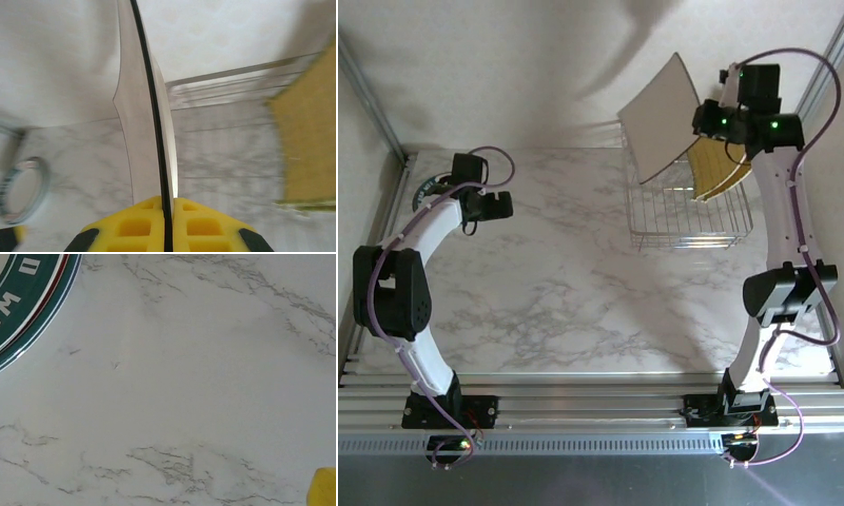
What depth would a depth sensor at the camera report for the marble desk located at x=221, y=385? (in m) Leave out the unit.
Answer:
0.207
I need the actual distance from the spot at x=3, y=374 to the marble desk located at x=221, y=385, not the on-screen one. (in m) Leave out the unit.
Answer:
0.124
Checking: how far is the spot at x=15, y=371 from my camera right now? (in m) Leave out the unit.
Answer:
0.189
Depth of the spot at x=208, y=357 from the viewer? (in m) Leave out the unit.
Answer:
0.207
